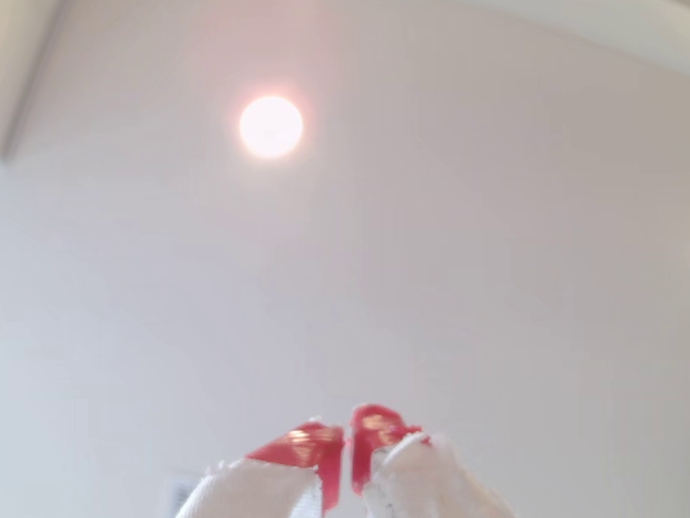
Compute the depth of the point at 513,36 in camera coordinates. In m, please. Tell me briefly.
Approximately 0.804 m.

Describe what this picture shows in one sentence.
The camera looks up at a plain pale ceiling with one glowing round light, while a gripper's red tips and white, fabric-like fingers show at the bottom edge.

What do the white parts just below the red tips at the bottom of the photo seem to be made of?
They seem to be wrapped in white fabric or cloth-like tape with frayed edges.

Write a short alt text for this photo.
Red-tipped gripper pointing up at a lit ceiling

